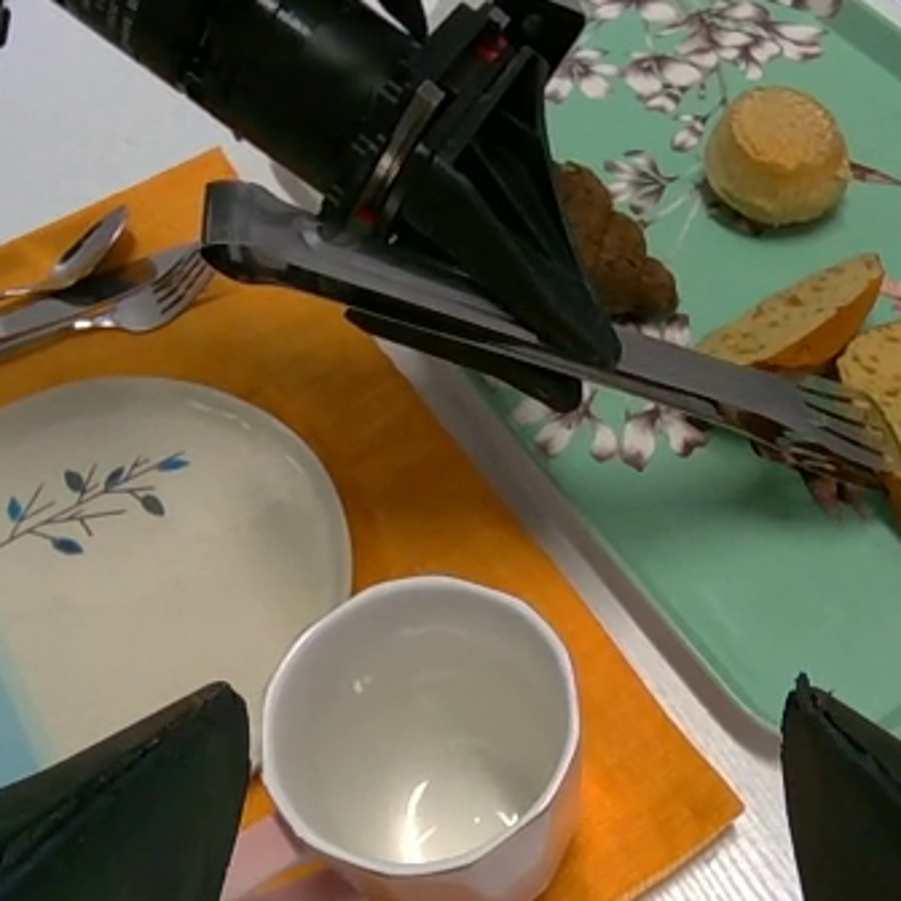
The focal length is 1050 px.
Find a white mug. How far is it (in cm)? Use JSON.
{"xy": [425, 711], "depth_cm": 33.9}
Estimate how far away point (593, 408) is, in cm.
45.6
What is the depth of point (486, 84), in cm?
32.1
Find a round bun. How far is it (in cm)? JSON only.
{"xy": [776, 148], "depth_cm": 47.3}
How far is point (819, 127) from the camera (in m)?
0.479
